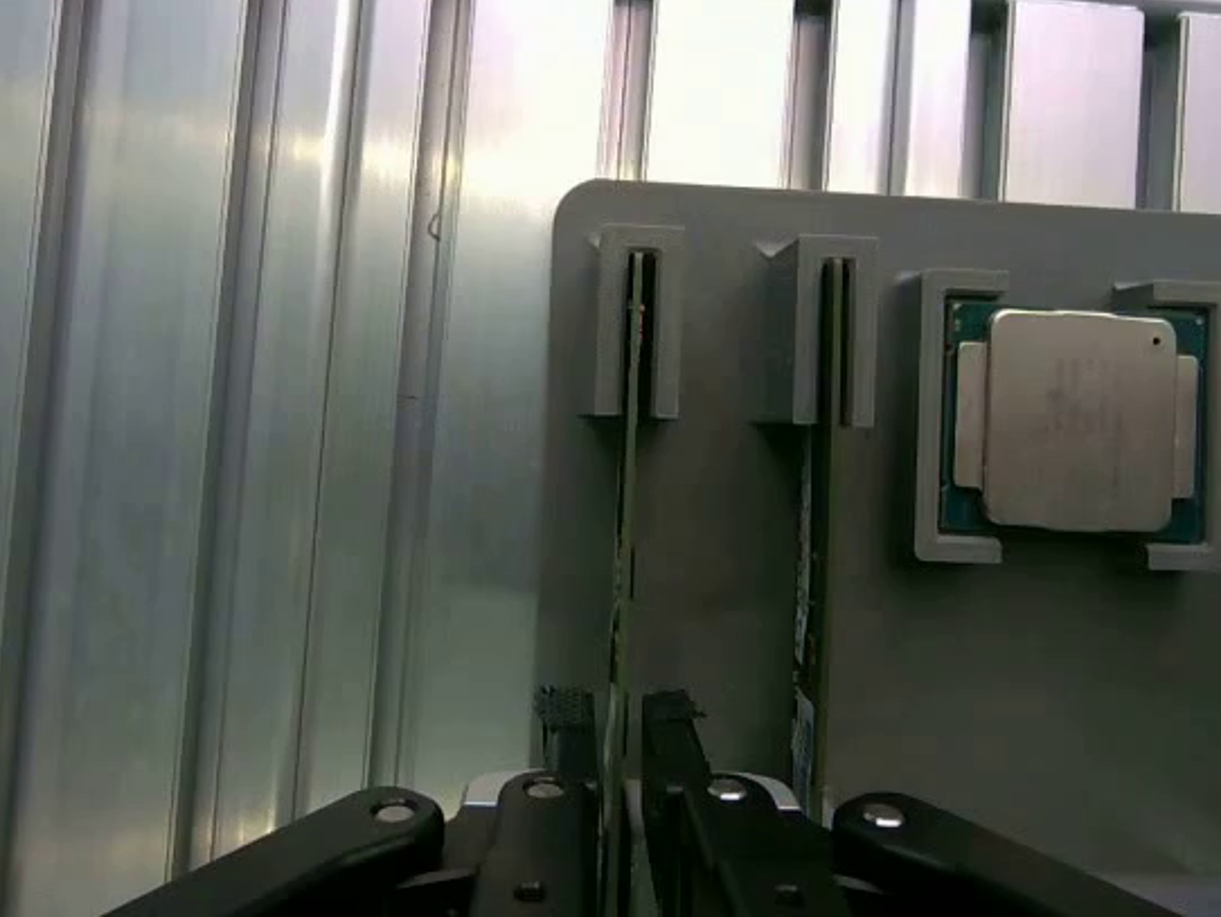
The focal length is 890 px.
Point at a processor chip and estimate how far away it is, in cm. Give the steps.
Pixel: (1075, 420)
Endpoints: (944, 415), (1200, 426)
Size in the image = sqrt((1200 - 944)^2 + (426 - 415)^2) = 256 px
Physical size ≈ 5.2 cm
Depth = focal length * physical size / size in the image = 890 * 5.2 / 256 = 18.1 cm
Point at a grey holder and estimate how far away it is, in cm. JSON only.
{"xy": [737, 600], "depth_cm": 18.2}
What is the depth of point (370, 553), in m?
0.186
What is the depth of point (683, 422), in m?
0.184
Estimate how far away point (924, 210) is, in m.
0.188
